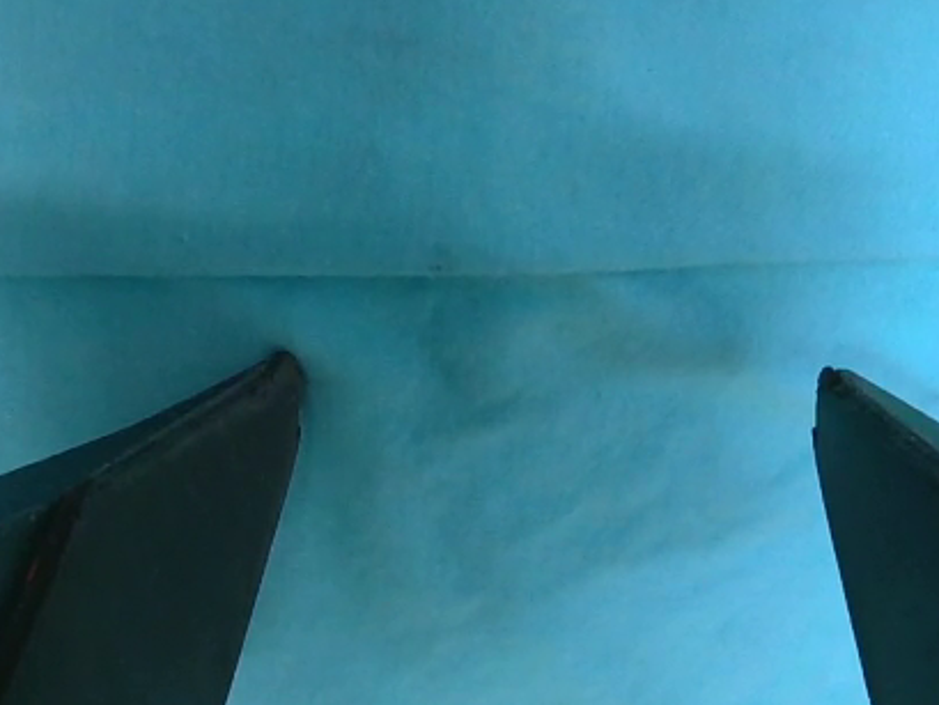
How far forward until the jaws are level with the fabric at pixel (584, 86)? 45 millimetres
